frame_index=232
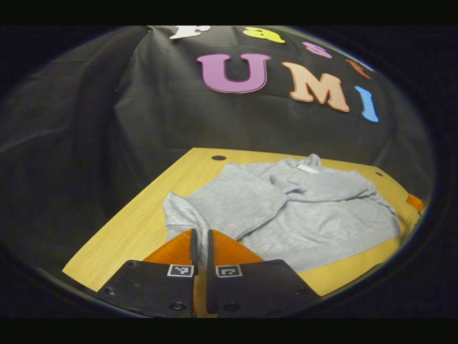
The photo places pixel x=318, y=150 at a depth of 659 millimetres.
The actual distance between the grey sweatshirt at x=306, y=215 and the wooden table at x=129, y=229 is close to 344 millimetres.
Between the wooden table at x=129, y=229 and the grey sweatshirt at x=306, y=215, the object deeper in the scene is the grey sweatshirt.
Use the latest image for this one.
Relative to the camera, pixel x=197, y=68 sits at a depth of 505 millimetres.
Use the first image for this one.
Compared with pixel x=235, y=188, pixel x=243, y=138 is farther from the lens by 319 millimetres.
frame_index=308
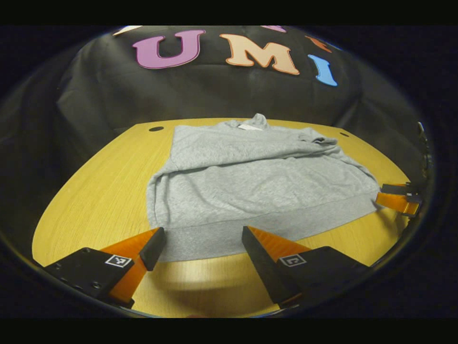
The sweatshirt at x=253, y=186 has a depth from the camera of 230 millimetres.
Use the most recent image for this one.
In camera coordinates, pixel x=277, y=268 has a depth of 72 millimetres.
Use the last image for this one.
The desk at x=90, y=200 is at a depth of 180 millimetres.
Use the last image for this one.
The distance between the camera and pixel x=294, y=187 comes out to 228 millimetres.
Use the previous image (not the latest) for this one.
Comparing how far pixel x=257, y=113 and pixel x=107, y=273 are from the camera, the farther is pixel x=257, y=113.
